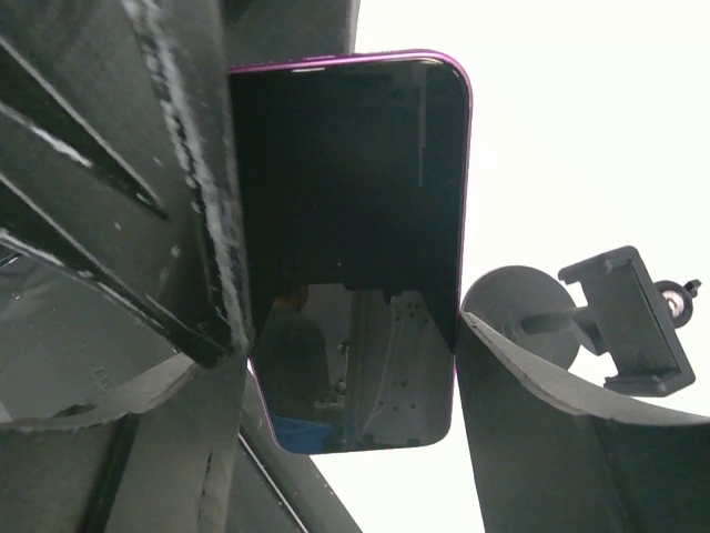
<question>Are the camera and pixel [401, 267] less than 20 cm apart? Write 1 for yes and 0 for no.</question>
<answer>1</answer>
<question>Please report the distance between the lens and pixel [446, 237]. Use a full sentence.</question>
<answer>Relative to the camera, pixel [446, 237] sits at a depth of 12.3 cm.</answer>
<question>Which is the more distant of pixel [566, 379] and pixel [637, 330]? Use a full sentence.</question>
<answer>Of pixel [566, 379] and pixel [637, 330], the more distant from the viewpoint is pixel [637, 330].</answer>
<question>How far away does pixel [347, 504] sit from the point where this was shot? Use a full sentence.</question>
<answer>The depth at pixel [347, 504] is 35.2 cm.</answer>
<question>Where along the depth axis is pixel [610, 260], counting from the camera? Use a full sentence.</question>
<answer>In camera coordinates, pixel [610, 260] has a depth of 21.0 cm.</answer>
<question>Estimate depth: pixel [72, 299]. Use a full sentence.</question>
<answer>From where the picture was taken, pixel [72, 299] is about 35.4 cm away.</answer>
